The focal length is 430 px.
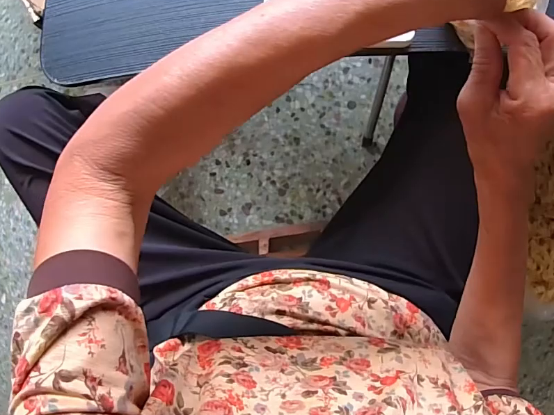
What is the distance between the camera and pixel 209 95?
0.730ft

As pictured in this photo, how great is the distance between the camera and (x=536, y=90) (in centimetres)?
22.0

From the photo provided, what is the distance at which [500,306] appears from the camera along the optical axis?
1.052 feet

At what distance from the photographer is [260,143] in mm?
901

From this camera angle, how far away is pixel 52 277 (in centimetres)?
18.7

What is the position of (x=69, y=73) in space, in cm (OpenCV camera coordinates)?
(-22.5, -14.0, 40.3)

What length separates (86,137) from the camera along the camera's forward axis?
24.1cm

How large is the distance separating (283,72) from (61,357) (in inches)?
7.15

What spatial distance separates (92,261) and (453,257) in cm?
34.2

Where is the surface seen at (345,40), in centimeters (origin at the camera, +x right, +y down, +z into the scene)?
(3.5, -8.7, 20.8)

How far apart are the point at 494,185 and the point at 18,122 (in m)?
0.493

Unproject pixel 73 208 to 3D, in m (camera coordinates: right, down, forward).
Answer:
(-0.114, 0.002, 0.220)

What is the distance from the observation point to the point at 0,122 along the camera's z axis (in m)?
0.432

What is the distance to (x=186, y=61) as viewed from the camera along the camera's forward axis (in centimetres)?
22.2

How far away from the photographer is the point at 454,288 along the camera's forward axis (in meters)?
0.408
